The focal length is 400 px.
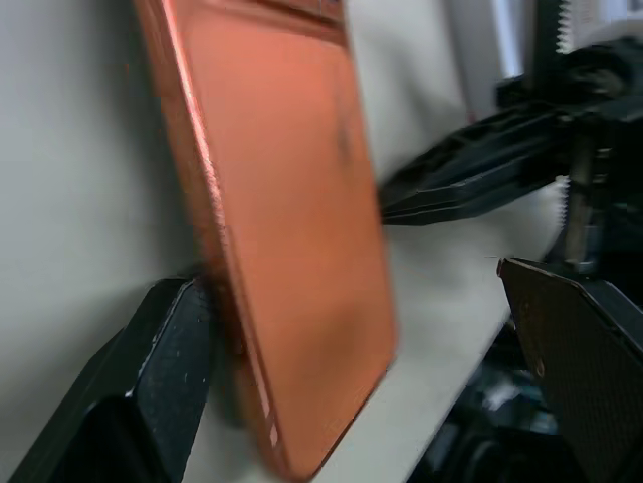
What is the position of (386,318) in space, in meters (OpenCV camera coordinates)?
(0.022, 0.025, 0.130)

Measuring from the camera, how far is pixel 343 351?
0.359 feet

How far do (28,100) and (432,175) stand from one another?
112 mm

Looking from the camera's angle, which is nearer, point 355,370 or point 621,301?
point 621,301

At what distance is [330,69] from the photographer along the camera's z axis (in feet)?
0.36

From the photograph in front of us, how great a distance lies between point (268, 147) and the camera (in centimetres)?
9.1

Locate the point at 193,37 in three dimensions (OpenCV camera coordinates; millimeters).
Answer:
(-24, -39, 75)

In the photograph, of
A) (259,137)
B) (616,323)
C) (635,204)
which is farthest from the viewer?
(635,204)

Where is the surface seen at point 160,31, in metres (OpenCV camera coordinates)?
(-0.029, -0.038, 0.071)

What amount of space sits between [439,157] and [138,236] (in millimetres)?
106

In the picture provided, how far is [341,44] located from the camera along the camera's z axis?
0.376 ft

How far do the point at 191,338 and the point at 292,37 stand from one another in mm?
76

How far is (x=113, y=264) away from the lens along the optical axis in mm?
83

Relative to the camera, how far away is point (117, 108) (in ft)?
0.26

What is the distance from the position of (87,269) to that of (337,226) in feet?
0.20

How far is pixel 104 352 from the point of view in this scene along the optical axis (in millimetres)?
62

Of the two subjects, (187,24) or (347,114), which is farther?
(347,114)

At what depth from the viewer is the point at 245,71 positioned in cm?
8.6

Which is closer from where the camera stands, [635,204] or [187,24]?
[187,24]

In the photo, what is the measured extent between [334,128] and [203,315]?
0.208 ft

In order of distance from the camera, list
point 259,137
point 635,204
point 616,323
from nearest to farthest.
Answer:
point 616,323 → point 259,137 → point 635,204

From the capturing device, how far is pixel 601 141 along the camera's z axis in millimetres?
131
